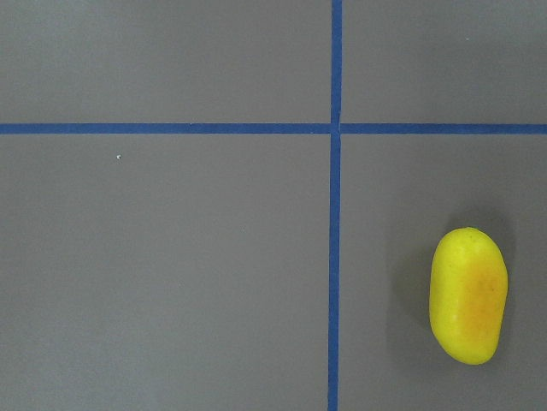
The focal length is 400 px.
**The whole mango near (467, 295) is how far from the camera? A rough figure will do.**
The depth is 33 cm.

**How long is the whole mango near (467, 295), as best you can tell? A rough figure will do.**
Roughly 12 cm at its longest.

